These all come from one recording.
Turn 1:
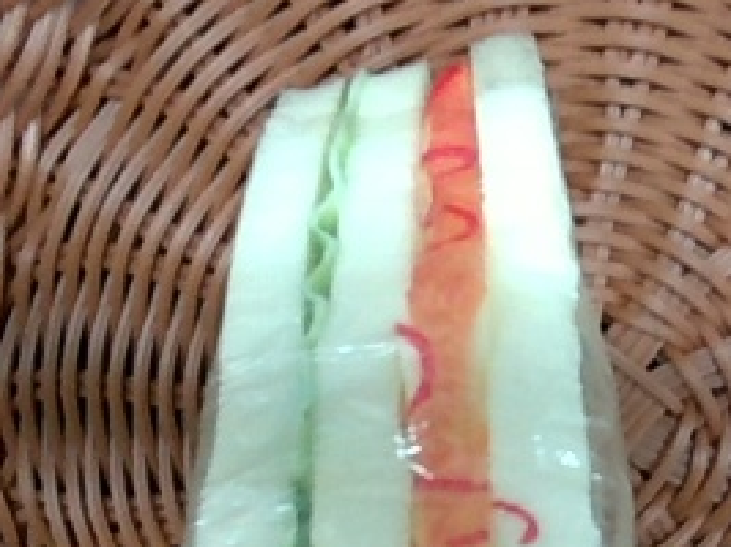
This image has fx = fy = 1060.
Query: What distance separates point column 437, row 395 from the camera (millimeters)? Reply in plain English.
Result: I'd say 140 millimeters.
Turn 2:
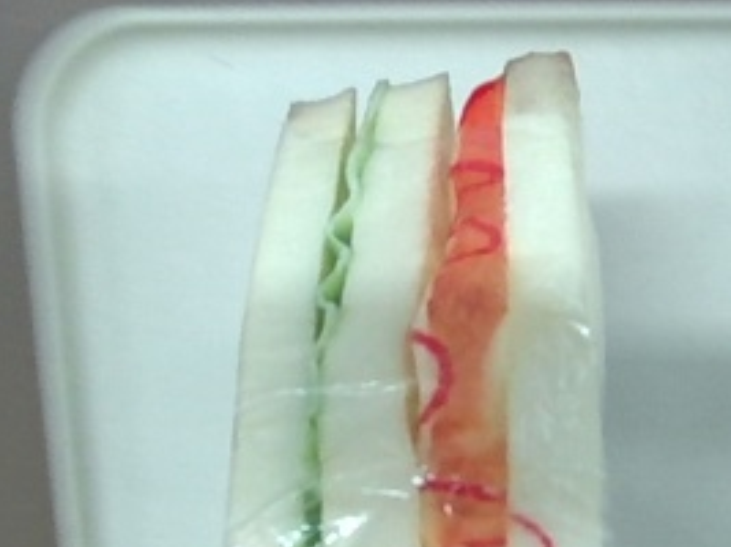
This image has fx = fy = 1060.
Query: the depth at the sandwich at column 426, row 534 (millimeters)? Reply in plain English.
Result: Around 122 millimeters.
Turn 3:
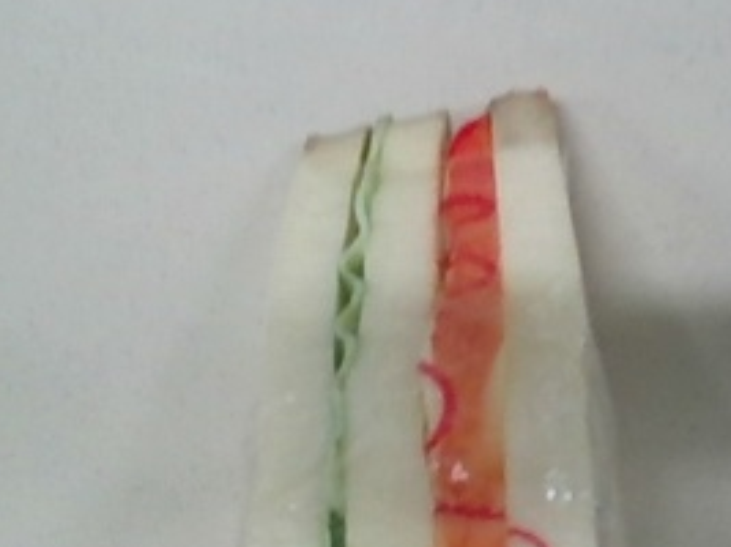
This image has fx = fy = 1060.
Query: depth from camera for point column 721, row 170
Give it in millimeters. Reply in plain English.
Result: The camera is 188 millimeters from point column 721, row 170.
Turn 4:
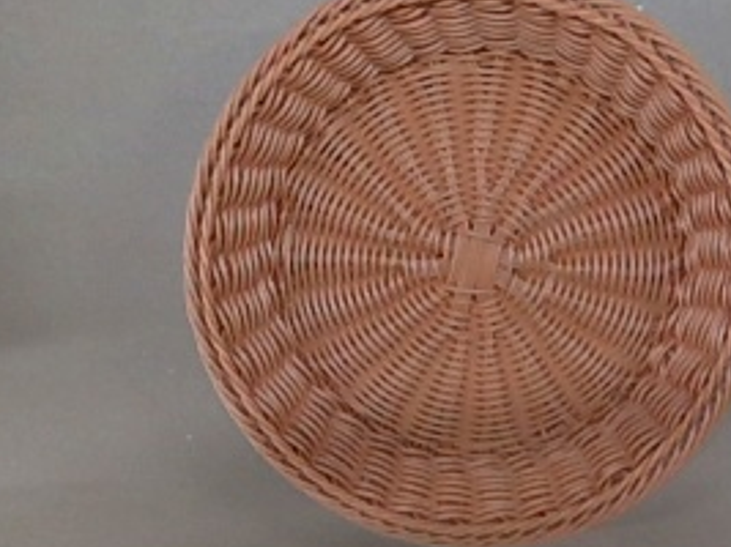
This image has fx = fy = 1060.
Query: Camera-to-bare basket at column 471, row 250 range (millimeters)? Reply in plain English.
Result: Maybe 572 millimeters.
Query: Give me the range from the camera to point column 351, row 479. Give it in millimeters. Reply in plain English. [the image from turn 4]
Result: Somewhere near 566 millimeters.
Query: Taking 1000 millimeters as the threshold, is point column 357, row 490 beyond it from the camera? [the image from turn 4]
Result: No.
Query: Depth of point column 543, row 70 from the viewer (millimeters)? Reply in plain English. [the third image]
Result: 193 millimeters from the camera.
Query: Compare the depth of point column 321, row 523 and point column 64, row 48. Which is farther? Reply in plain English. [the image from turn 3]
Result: Looks like point column 64, row 48.
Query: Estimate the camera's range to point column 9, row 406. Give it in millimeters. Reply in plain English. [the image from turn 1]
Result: The camera is 213 millimeters from point column 9, row 406.
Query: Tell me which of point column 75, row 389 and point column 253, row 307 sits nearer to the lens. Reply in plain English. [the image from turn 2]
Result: Point column 253, row 307, I think.
